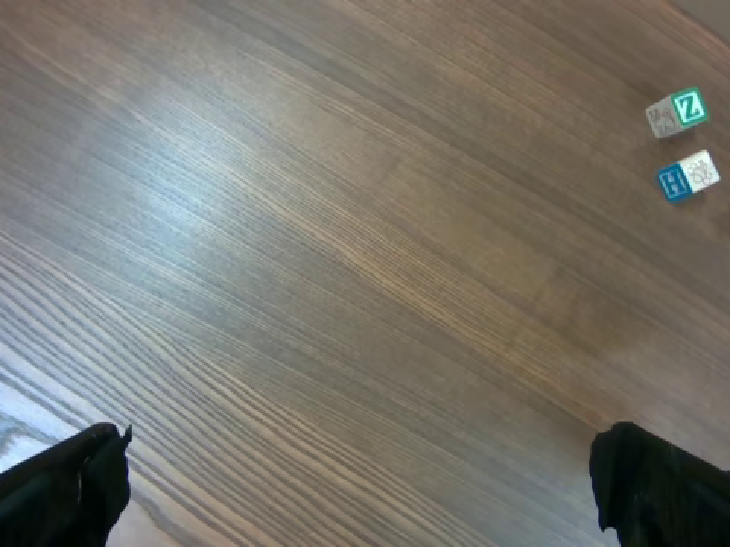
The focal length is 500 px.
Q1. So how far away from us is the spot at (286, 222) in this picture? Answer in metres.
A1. The depth is 0.399 metres.

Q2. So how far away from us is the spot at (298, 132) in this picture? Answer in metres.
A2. The depth is 0.409 metres.

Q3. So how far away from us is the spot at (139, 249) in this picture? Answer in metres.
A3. The depth is 0.382 metres.

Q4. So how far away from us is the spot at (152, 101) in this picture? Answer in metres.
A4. The depth is 0.396 metres.

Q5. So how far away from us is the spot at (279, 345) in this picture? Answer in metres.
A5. The depth is 0.387 metres.

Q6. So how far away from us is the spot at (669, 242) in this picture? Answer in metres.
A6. The depth is 0.444 metres.

